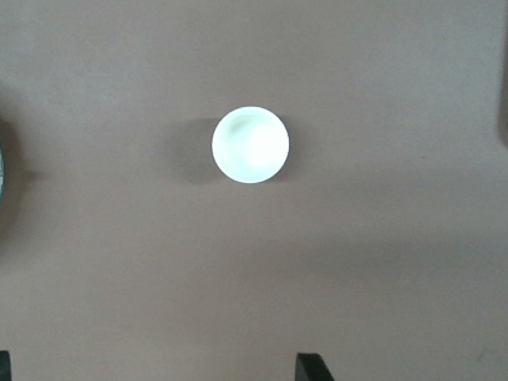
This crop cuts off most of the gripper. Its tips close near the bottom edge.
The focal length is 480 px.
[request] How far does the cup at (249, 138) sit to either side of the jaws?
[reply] 81 millimetres to the right
